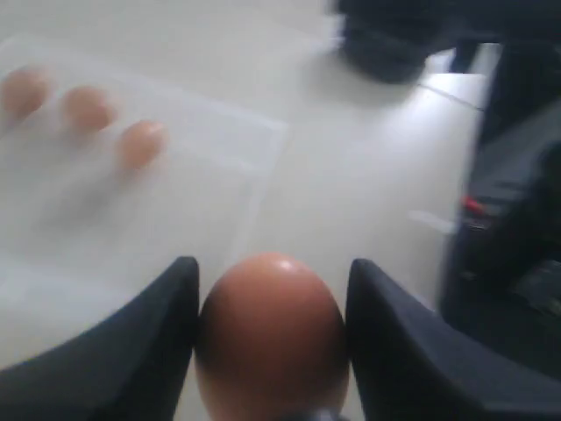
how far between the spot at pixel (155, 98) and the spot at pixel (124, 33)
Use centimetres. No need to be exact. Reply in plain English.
Between the spot at pixel (155, 98) and the spot at pixel (124, 33), the distance is 16 cm.
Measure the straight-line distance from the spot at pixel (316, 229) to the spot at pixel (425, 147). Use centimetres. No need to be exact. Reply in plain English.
The straight-line distance between the spot at pixel (316, 229) and the spot at pixel (425, 147) is 24 cm.
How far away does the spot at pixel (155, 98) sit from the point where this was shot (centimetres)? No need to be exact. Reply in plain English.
The spot at pixel (155, 98) lies at roughly 58 cm from the camera.
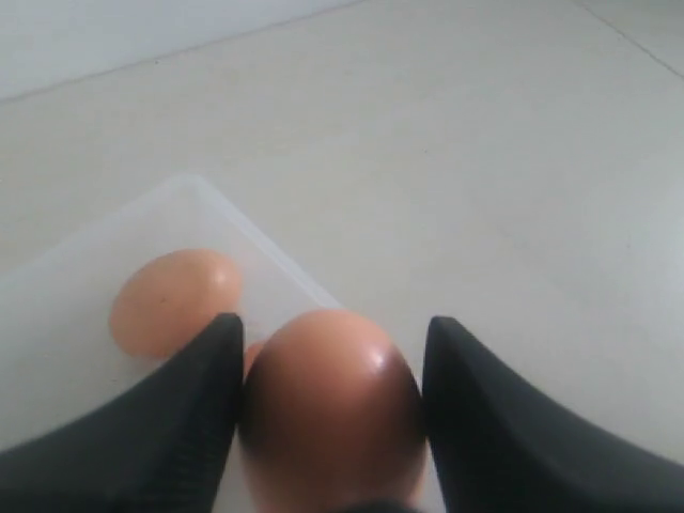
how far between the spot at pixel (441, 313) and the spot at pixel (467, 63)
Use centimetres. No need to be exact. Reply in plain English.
Between the spot at pixel (441, 313) and the spot at pixel (467, 63), the distance is 22 cm.
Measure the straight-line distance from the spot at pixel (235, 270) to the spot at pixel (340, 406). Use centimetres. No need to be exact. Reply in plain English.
The straight-line distance between the spot at pixel (235, 270) and the spot at pixel (340, 406) is 15 cm.
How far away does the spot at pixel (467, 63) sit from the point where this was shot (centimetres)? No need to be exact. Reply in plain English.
The spot at pixel (467, 63) lies at roughly 41 cm from the camera.
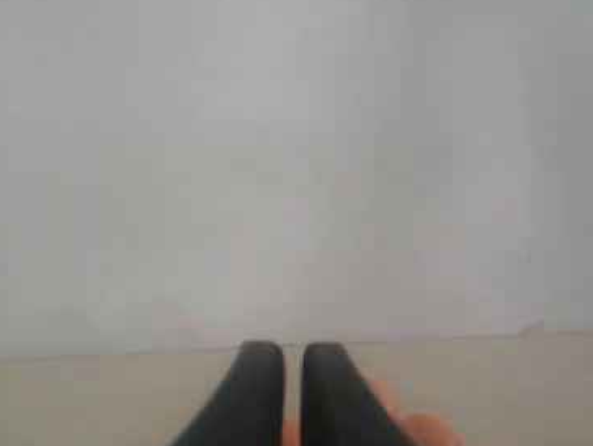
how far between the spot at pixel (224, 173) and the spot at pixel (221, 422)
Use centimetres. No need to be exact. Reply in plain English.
Between the spot at pixel (224, 173) and the spot at pixel (221, 422), the distance is 48 cm.
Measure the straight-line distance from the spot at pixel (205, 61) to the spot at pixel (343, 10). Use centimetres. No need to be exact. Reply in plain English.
The straight-line distance between the spot at pixel (205, 61) and the spot at pixel (343, 10) is 10 cm.
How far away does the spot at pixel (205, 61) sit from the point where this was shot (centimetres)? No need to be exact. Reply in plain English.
The spot at pixel (205, 61) lies at roughly 53 cm from the camera.
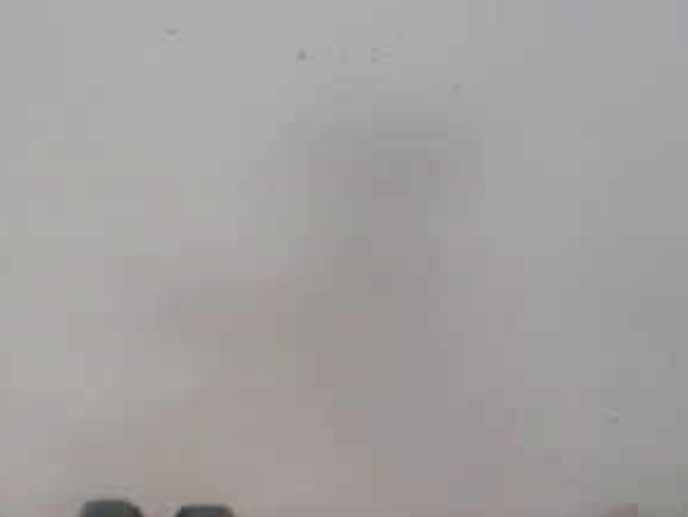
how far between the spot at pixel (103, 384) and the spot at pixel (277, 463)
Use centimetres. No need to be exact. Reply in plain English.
Between the spot at pixel (103, 384) and the spot at pixel (277, 463), the distance is 12 cm.
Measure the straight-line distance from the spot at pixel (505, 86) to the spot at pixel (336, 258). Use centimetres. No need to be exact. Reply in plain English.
The straight-line distance between the spot at pixel (505, 86) and the spot at pixel (336, 258) is 13 cm.
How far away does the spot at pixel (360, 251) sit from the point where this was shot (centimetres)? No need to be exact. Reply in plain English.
The spot at pixel (360, 251) lies at roughly 69 cm from the camera.
